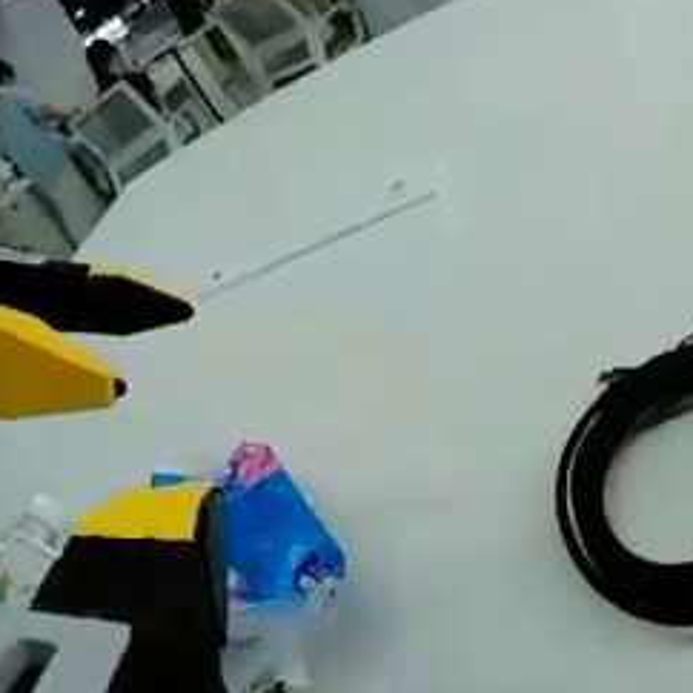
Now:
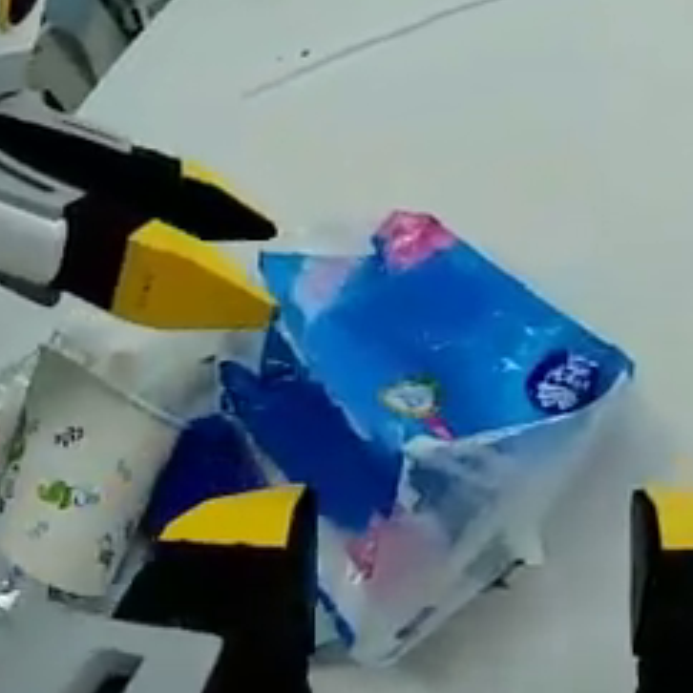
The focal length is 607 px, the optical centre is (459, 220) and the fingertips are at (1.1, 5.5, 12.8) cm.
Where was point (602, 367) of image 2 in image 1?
[334, 567]
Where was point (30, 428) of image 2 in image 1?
[11, 578]
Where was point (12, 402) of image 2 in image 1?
[1, 559]
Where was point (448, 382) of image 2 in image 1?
[256, 569]
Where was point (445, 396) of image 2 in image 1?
[252, 579]
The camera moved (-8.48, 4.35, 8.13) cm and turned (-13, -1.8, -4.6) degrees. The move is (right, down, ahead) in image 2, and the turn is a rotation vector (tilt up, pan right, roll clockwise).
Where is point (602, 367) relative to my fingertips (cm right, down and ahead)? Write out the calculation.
Same point in image 1: (334, 567)
Lens distortion: too large to triangulate
Depth by eye ≈ 14.5 cm
Right of the camera ≈ 3.6 cm
Down from the camera ≈ 3.7 cm
Offset = (right, down, depth) - fingertips = (3.6, 3.7, 14.5) - (1.1, 5.5, 12.8) = (2.5, -1.8, 1.7) cm
Between the fingers? no
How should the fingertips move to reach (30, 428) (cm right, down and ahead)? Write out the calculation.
Same point in image 1: (11, 578)
Lens distortion: too large to triangulate
Depth by eye ≈ 16.5 cm
Right of the camera ≈ -15.2 cm
Down from the camera ≈ 7.4 cm
Offset = (right, down, depth) - fingertips = (-15.2, 7.4, 16.5) - (1.1, 5.5, 12.8) = (-16.3, 1.9, 3.7) cm
Between the fingers? no
